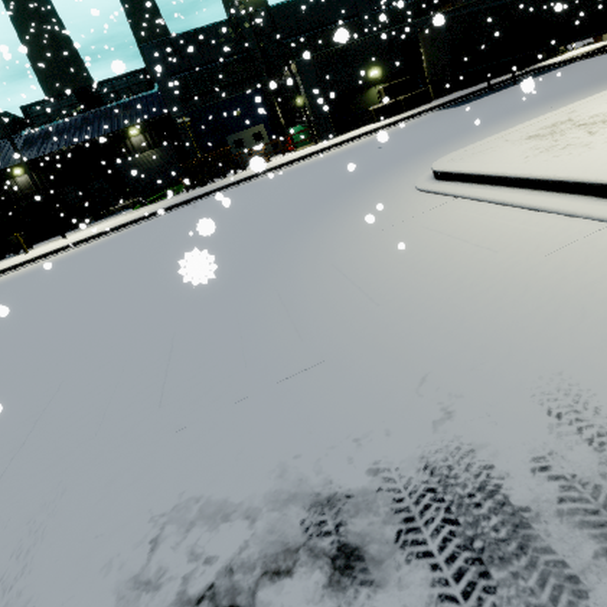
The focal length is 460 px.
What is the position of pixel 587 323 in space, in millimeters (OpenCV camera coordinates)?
(1978, 133, 3076)

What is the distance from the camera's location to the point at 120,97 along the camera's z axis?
135 feet

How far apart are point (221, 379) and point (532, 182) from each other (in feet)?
14.9

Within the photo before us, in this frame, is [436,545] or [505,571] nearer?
[505,571]

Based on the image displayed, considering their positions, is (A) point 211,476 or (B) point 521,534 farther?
(A) point 211,476

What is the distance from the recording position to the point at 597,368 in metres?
2.69

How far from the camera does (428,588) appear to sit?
203cm

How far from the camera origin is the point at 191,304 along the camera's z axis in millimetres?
7093

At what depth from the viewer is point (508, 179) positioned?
6.16m

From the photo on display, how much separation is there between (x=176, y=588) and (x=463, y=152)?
864 centimetres

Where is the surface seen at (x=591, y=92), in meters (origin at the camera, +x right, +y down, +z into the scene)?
(7.94, -5.79, 11.40)

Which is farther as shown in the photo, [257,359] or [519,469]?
[257,359]

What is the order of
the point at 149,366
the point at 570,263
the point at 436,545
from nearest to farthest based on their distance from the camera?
the point at 436,545 < the point at 570,263 < the point at 149,366

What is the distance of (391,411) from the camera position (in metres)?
3.10

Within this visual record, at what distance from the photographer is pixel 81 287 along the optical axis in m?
11.9

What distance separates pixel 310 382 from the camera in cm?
383

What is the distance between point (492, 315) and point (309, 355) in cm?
162

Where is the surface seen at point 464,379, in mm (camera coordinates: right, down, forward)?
(1087, 495, 3077)

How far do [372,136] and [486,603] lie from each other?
23.2 meters

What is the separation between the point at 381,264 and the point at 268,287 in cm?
167

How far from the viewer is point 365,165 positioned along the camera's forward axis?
1406 centimetres

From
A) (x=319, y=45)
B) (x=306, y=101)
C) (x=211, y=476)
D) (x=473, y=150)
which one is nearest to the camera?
(x=211, y=476)

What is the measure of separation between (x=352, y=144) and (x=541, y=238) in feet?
62.8
